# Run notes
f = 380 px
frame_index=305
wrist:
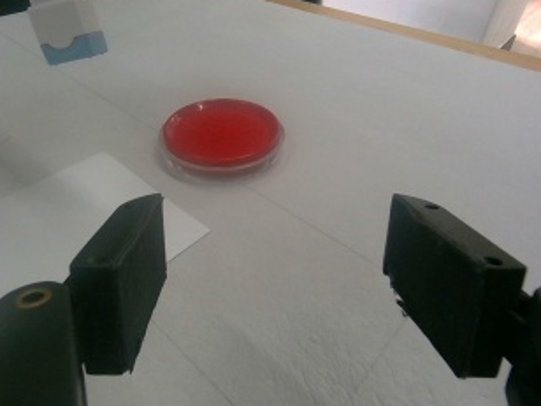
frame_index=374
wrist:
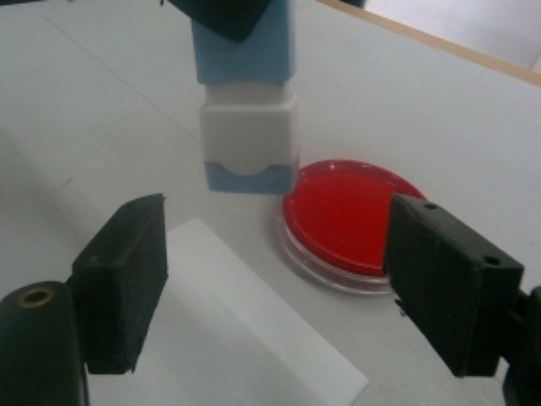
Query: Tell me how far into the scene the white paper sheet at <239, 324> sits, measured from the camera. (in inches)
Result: 6.0
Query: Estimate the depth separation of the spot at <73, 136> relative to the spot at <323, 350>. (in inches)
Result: 2.9
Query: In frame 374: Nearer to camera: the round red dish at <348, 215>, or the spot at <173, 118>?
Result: round red dish at <348, 215>
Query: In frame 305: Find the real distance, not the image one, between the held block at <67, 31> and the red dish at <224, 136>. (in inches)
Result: 4.3
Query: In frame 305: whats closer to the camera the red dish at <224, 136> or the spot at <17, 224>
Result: spot at <17, 224>
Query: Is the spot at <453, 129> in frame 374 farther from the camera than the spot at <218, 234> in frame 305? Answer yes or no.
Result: yes
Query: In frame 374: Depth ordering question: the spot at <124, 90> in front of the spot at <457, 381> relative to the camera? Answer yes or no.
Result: no
